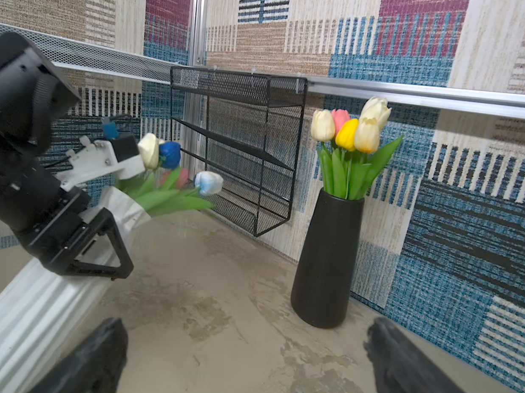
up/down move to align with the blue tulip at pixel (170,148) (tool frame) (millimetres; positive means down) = 56
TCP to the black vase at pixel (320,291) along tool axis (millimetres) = 277
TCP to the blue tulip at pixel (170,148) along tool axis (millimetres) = 296
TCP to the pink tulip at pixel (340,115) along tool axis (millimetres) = 367
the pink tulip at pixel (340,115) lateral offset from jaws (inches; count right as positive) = 6
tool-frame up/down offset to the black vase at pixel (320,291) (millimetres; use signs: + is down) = 286
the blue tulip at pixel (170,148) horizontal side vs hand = left
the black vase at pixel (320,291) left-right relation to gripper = right
